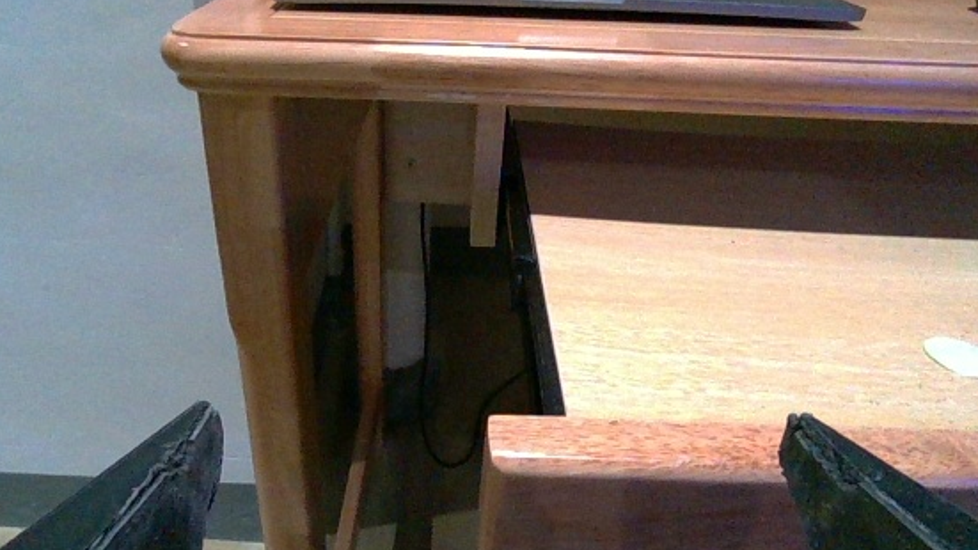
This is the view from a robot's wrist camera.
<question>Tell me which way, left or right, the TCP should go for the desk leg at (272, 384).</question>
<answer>left</answer>
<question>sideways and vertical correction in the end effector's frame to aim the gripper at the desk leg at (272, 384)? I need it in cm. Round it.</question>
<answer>11 left, 19 down</answer>
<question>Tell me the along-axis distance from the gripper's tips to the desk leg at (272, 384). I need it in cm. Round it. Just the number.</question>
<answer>26</answer>
